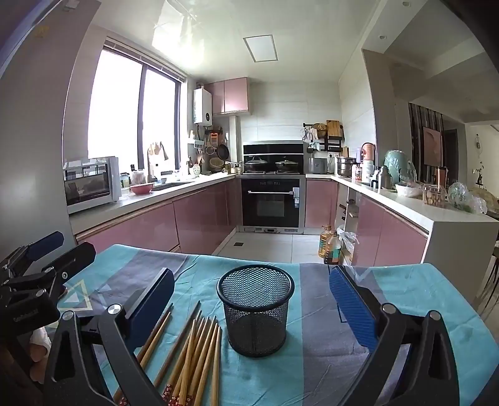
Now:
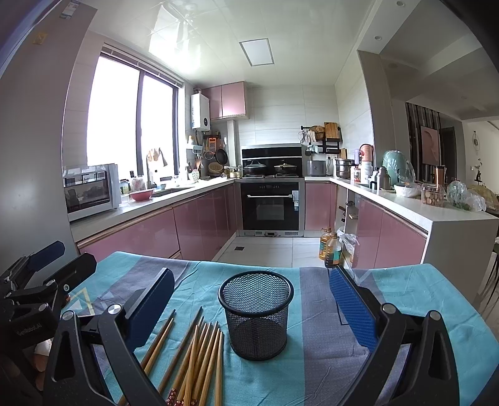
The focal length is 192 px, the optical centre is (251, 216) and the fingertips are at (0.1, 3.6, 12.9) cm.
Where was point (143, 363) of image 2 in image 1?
[139, 358]
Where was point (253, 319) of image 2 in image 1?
[252, 314]
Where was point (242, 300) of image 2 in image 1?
[241, 295]
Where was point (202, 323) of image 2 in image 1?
[199, 317]
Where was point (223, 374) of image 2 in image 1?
[220, 370]
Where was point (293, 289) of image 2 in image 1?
[293, 283]
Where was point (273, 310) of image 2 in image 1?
[273, 305]
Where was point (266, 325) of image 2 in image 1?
[265, 320]
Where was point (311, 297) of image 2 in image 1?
[311, 293]
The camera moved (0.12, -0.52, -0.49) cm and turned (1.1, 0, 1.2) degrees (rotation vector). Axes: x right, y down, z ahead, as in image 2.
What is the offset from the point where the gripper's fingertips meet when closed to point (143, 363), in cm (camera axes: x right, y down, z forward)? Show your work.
In image 1: (139, 358)
Lens distortion: too large to triangulate
Depth ~ 17.3 cm
Right of the camera ~ -14.8 cm
Down from the camera ~ 20.2 cm
Offset = (right, down, depth) - fingertips = (-14.8, 20.2, 17.3) - (0.1, 3.6, 12.9) = (-14.9, 16.6, 4.4) cm
Between the fingers? no
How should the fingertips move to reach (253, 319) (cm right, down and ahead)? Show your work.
In image 1: (252, 314)
Lens distortion: too large to triangulate
Depth ~ 18.0 cm
Right of the camera ~ 0.2 cm
Down from the camera ~ 10.8 cm
Offset = (right, down, depth) - fingertips = (0.2, 10.8, 18.0) - (0.1, 3.6, 12.9) = (0.1, 7.2, 5.1) cm
Between the fingers? no
